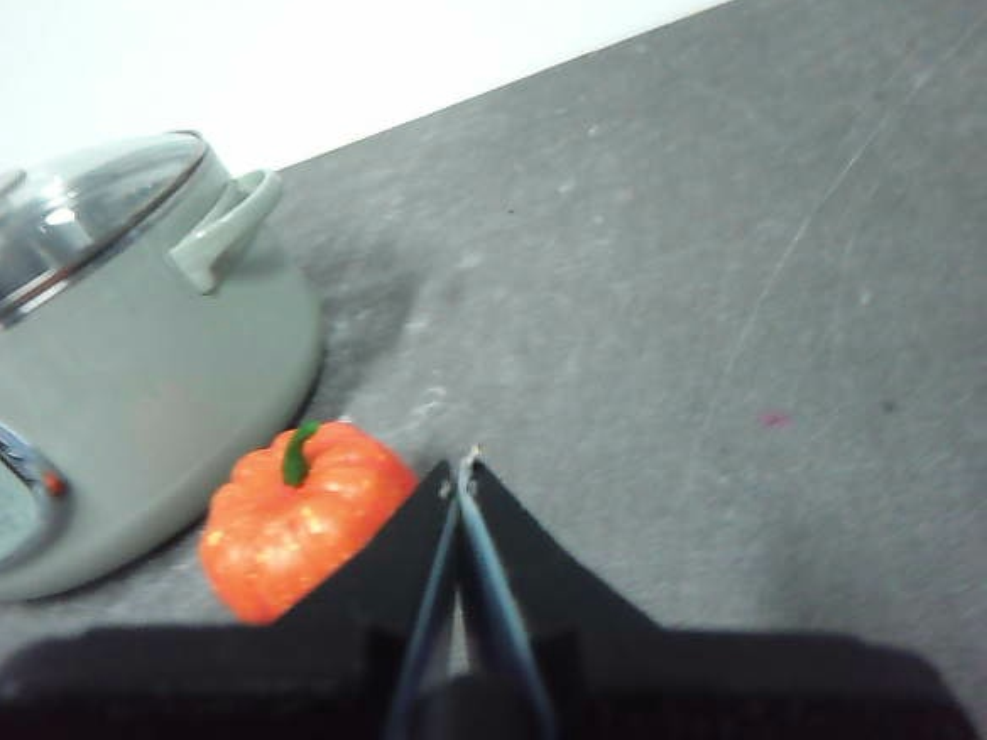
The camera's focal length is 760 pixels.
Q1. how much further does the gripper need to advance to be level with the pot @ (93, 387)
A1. 16.8 cm.

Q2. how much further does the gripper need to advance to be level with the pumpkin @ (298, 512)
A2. 11.0 cm.

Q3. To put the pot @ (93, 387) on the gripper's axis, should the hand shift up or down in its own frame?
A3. Down.

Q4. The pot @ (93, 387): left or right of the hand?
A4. Left.

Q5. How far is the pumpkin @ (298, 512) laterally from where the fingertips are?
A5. Left 5.6 cm.

